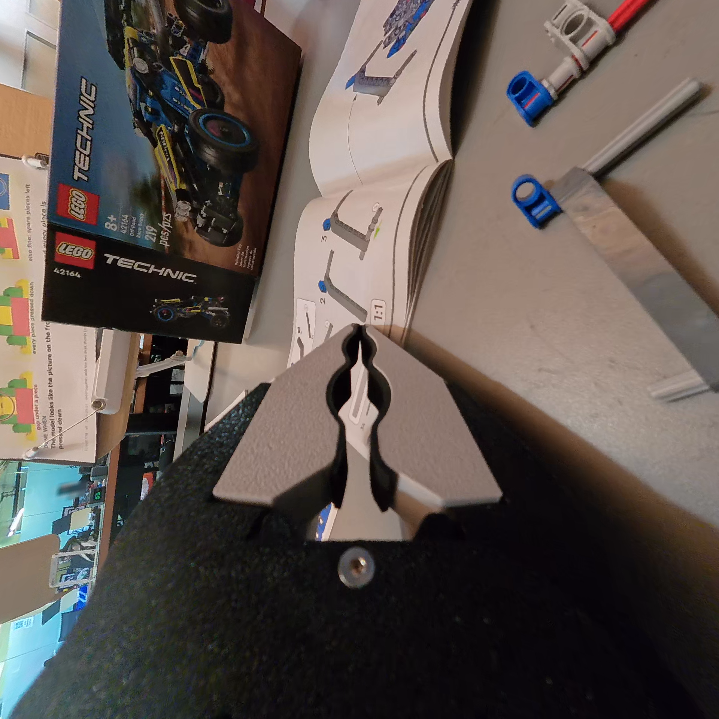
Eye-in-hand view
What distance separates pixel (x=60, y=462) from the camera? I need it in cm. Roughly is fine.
31
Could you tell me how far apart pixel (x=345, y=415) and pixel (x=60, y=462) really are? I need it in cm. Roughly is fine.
34
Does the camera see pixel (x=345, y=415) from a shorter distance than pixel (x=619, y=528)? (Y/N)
N
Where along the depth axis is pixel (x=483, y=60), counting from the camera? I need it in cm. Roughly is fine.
12
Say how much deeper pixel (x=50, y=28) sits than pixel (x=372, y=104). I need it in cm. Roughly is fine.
448
